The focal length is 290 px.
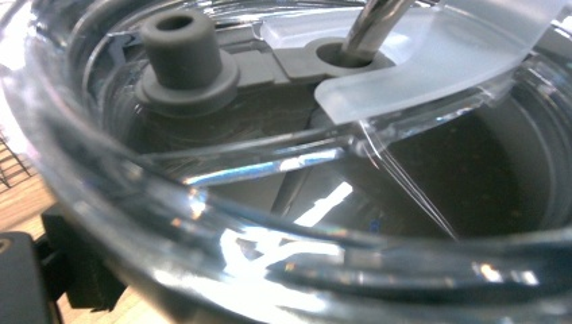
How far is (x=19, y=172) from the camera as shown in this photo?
21.8cm

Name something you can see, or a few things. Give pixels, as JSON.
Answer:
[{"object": "grey rubber plug", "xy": [181, 51]}, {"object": "clear lid", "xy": [270, 203]}, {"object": "metal rod", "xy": [371, 20]}]

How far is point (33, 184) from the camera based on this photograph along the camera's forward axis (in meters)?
0.21
